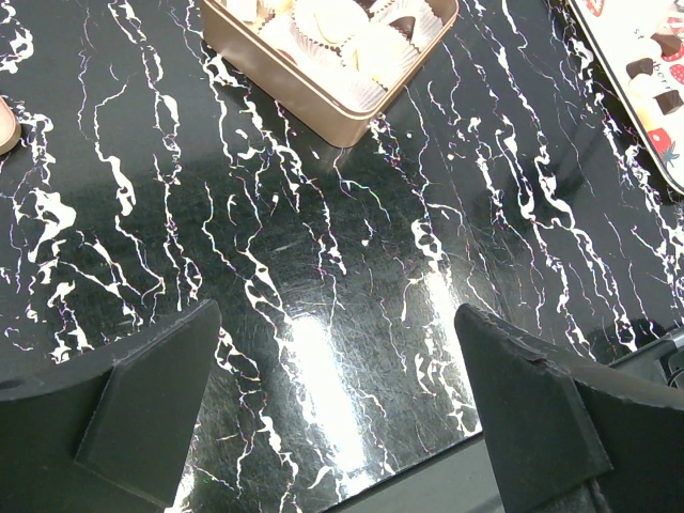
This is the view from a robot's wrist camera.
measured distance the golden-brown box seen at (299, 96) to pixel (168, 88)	0.118 m.
